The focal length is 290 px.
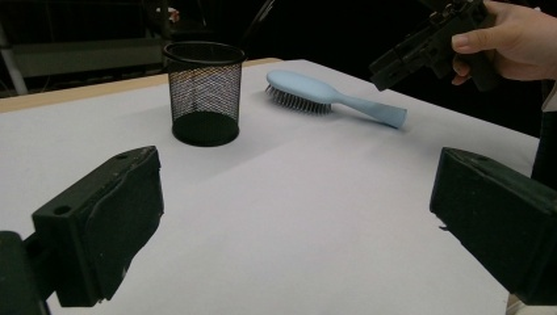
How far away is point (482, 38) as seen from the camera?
29.5 cm

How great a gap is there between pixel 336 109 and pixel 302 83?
0.077 m

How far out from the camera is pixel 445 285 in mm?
217

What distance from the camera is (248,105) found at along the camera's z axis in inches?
17.62

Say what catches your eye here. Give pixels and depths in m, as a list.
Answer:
- brush [315, 92]: 0.433 m

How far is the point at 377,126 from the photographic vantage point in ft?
1.462

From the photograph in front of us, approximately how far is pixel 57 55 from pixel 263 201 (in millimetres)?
1613

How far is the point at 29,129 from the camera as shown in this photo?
0.316 meters

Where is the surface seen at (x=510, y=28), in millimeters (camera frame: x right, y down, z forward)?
(236, -132, 288)

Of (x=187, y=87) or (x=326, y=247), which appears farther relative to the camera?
(x=187, y=87)

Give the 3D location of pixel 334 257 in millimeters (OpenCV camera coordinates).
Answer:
(44, 80, 226)

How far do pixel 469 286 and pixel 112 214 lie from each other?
25.7cm

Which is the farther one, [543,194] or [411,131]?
[411,131]

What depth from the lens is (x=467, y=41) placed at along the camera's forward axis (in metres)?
0.301

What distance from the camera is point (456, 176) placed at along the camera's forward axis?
3.31 inches

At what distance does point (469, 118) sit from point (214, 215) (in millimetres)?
519

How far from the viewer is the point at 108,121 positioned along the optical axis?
0.352 m

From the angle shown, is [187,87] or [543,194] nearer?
[543,194]
